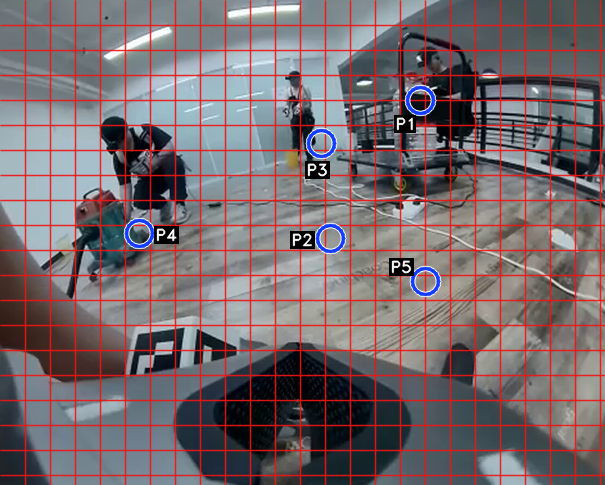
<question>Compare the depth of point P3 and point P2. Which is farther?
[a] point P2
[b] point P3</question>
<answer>b</answer>
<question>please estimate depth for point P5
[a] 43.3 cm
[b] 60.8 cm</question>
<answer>a</answer>
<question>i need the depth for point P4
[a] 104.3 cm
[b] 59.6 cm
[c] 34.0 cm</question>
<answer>a</answer>
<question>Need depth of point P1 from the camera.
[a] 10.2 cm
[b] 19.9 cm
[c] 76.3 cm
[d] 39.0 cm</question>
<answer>c</answer>
